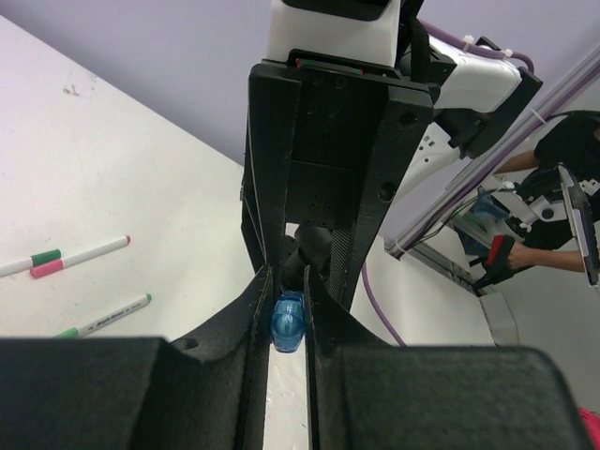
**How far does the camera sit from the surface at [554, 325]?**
216.4 cm

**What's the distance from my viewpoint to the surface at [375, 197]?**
17.0 cm

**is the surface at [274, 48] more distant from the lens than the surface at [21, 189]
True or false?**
false

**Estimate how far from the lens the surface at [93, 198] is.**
51.7 cm

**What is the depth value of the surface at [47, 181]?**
49.3 cm

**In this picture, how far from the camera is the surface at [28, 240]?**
42.5 cm

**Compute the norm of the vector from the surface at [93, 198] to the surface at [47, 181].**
5.9 cm

